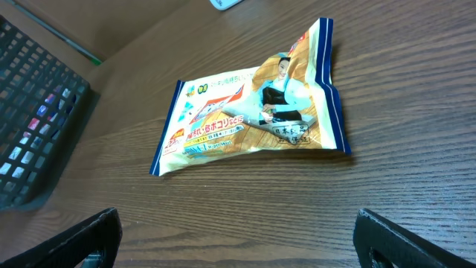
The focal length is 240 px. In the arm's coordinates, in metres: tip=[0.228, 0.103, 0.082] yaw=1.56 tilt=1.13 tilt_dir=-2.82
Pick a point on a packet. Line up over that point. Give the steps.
Packet: pixel (245, 111)
Where the gripper would land: (319, 253)
Gap right in the image ≈ -0.026 m
Gap up in the image ≈ 0.103 m
Image right, in the arm's axes = (cos(yaw), sin(yaw)) = (cos(1.56), sin(1.56)) = (0.011, 1.000)
Image up, in the arm's axes = (-sin(yaw), cos(yaw)) = (-1.000, 0.011)
Move = gap right × image right + gap up × image up = -0.026 × (0.011, 1.000) + 0.103 × (-1.000, 0.011) = (-0.103, -0.025) m
Target = tip + move = (0.228, 0.103) + (-0.103, -0.025) = (0.125, 0.078) m
Length of the move = √((-0.103)² + (-0.025)²) = 0.106 m
Lined up before moving (within 0.02 m)? 0.106 ≥ 0.02, so no
